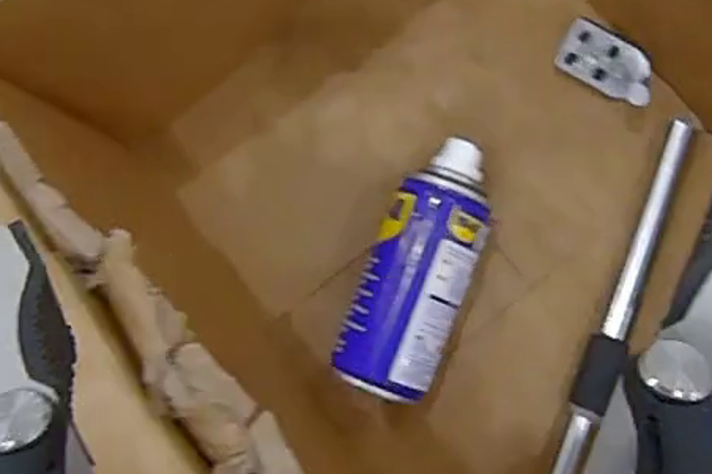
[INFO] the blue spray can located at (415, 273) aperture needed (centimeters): 4
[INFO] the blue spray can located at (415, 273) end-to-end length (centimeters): 11
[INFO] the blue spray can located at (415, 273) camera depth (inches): 12
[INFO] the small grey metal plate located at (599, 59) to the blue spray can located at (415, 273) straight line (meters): 0.13
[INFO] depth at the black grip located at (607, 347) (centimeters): 33
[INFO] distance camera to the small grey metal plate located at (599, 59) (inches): 14
